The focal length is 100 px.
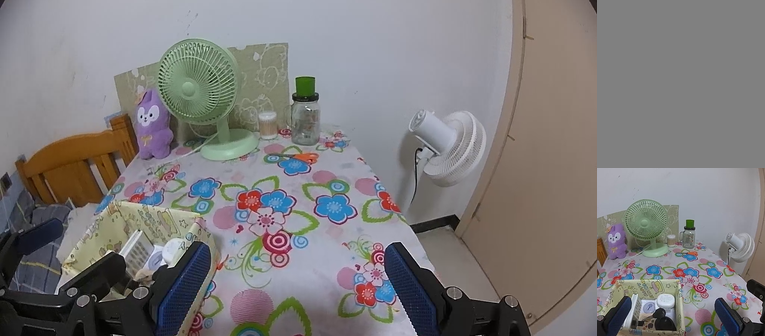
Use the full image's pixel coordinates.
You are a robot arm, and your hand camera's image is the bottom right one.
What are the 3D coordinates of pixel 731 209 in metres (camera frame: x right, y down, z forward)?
(0.482, -0.422, 0.800)

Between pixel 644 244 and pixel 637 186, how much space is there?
41.6cm

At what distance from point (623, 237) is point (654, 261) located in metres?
0.255

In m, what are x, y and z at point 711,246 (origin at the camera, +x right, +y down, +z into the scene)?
(0.291, -0.060, 0.917)

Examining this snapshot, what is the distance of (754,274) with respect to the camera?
109.5cm

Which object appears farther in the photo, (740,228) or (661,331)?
(740,228)

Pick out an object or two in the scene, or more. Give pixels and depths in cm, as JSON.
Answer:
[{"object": "white rounded case", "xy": [666, 301], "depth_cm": 24.7}, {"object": "black key", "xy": [659, 314], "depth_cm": 22.5}, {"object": "green desk fan", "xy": [647, 223], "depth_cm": 42.7}, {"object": "cotton-swab pot", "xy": [671, 240], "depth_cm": 66.7}, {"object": "purple plush", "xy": [616, 240], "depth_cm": 50.8}, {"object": "fabric storage box", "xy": [648, 332], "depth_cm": 13.0}]

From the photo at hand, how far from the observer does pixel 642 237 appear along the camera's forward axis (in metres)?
0.480

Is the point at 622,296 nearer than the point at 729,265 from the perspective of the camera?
Yes

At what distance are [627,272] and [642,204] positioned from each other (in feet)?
1.078

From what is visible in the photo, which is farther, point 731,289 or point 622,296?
point 731,289

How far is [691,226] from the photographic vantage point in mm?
608

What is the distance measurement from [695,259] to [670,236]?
0.798 ft

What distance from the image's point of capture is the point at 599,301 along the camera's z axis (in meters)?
0.259

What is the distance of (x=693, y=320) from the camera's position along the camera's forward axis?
24.1cm

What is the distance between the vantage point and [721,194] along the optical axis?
0.701 metres

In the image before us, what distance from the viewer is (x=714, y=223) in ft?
2.672

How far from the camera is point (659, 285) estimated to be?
0.864 feet
